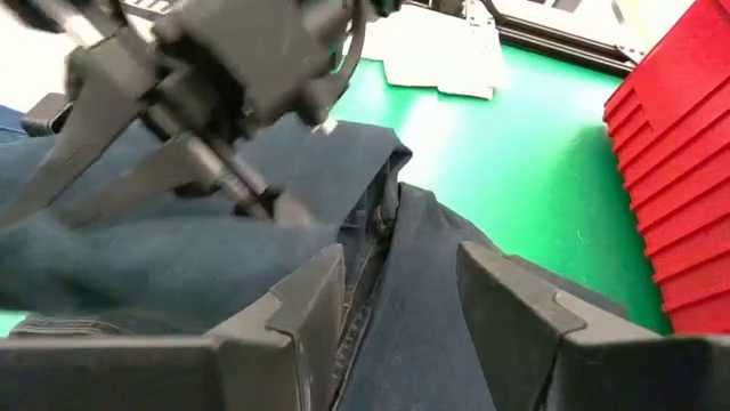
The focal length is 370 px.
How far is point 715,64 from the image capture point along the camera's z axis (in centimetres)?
38.5

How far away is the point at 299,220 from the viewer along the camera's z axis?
20.3 centimetres

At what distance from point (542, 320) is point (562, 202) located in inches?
18.21

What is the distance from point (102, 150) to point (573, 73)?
2.333 ft

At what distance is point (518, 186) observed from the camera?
1.538 feet

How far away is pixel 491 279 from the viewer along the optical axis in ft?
0.273

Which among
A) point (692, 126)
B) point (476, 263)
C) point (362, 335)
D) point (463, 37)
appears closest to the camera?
point (476, 263)

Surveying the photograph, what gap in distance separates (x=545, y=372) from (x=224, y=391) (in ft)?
0.180

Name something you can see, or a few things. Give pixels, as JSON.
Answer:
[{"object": "denim ridge", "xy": [399, 285]}]

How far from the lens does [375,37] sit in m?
0.563

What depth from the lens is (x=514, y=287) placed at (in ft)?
0.250

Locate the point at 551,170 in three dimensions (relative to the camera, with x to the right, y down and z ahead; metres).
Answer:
(0.254, -0.049, 0.496)

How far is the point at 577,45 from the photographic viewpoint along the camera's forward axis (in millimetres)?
657

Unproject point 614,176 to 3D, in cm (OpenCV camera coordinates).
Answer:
(35.2, -4.3, 51.5)

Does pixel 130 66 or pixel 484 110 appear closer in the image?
pixel 130 66

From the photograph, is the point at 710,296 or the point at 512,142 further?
the point at 512,142

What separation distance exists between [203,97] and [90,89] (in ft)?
0.148

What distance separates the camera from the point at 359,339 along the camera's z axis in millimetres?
279
